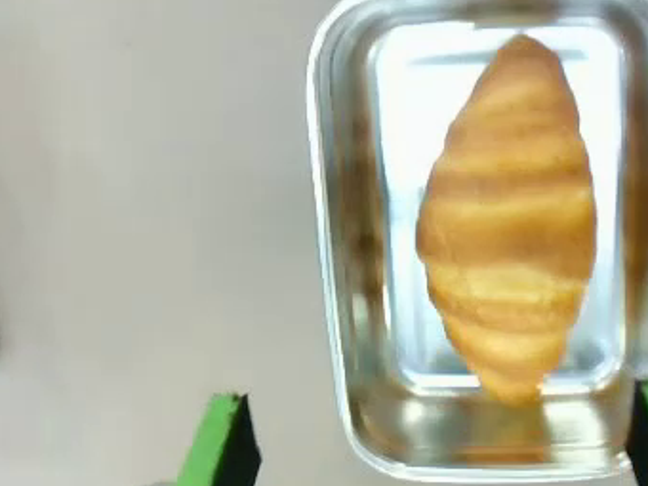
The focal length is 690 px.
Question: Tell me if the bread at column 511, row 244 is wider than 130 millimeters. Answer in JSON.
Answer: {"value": false}

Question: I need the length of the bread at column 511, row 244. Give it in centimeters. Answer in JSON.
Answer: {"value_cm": 13.8}

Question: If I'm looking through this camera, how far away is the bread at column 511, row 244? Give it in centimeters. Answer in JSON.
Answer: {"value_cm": 23.2}

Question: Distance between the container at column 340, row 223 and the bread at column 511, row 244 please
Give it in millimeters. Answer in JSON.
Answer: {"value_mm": 60}

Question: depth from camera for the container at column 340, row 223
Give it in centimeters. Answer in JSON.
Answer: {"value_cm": 24.0}

